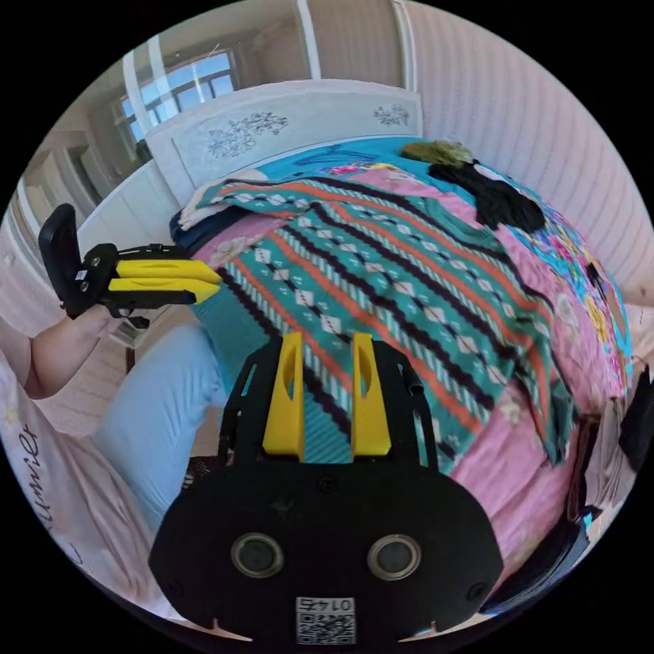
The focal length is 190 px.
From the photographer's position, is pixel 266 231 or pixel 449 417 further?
pixel 266 231

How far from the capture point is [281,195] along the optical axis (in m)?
0.432

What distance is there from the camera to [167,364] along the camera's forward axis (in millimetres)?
314

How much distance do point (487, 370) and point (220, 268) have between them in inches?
23.63

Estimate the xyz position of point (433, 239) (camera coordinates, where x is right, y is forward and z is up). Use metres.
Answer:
(0.257, 0.393, 0.233)

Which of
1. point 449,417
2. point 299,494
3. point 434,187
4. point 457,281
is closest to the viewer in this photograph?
point 299,494

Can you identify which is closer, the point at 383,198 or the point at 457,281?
the point at 457,281

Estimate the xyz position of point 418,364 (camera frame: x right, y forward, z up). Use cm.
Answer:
(13.8, 27.1, -4.5)

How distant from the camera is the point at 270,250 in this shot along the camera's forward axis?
403 mm

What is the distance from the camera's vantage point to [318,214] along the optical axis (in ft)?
1.453

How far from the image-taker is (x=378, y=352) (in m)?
0.098

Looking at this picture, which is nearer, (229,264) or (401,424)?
(401,424)

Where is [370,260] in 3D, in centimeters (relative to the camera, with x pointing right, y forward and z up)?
(8.5, 36.9, 15.1)

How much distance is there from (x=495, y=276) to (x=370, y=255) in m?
0.308

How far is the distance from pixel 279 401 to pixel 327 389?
0.198 meters

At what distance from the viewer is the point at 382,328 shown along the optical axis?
0.301m

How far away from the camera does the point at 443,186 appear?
570 millimetres

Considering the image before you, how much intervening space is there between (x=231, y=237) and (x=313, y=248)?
30.0 centimetres

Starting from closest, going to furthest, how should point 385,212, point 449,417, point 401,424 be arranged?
point 401,424 → point 449,417 → point 385,212

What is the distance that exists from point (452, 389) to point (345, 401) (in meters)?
0.166

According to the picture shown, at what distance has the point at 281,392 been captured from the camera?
79 millimetres

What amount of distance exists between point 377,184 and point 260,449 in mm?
811

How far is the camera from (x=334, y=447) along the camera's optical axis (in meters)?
0.235
